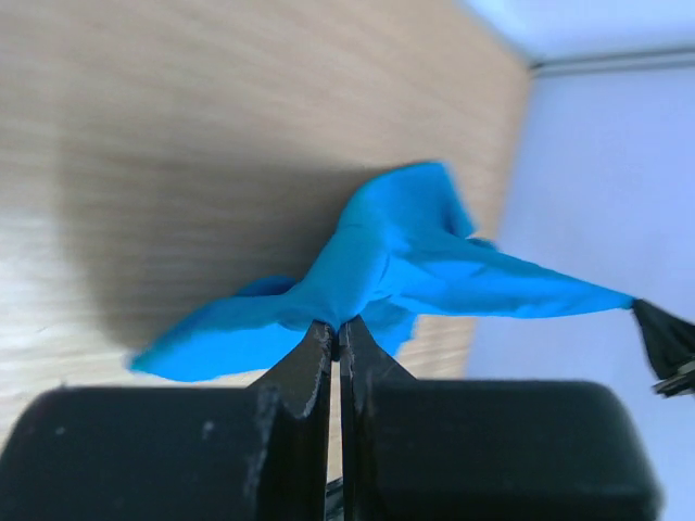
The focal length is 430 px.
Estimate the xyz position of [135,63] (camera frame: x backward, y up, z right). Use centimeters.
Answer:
(-33.3, 15.8, -16.8)

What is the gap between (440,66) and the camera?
588mm

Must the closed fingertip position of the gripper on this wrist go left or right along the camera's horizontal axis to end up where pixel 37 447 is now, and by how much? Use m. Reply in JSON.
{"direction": "left", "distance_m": 0.019}

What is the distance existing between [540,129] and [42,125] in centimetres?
78.1

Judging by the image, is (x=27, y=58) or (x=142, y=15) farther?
(x=142, y=15)

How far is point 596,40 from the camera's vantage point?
677mm

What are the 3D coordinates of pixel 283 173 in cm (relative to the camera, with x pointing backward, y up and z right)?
(-45.2, 9.5, -6.8)

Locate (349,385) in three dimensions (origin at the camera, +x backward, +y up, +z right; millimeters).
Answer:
(-81, -23, 0)

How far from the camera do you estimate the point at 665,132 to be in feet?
2.179

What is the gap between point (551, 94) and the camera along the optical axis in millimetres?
789

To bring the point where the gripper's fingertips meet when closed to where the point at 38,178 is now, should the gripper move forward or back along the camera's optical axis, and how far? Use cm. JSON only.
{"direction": "forward", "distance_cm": 15.8}

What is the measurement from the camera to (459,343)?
0.810m

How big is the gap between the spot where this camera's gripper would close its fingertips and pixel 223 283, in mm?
309

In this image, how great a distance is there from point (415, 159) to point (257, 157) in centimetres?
25.4

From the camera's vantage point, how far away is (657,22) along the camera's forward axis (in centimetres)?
59.0

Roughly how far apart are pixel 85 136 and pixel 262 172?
0.523 ft

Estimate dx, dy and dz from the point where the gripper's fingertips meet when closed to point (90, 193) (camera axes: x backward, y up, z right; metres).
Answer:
(-0.183, 0.073, -0.200)

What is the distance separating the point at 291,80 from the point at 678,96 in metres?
0.614

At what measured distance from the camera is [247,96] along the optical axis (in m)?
0.403

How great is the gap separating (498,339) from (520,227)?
0.225 m

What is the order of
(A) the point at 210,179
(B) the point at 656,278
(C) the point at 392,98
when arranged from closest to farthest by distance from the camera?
(A) the point at 210,179 < (C) the point at 392,98 < (B) the point at 656,278

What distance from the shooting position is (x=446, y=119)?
0.625 m

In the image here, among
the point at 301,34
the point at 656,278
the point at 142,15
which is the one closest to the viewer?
the point at 142,15

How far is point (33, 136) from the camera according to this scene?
0.984 ft

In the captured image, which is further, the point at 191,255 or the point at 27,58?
the point at 191,255

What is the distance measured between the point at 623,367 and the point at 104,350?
29.44 inches

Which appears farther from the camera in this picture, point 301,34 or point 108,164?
point 301,34
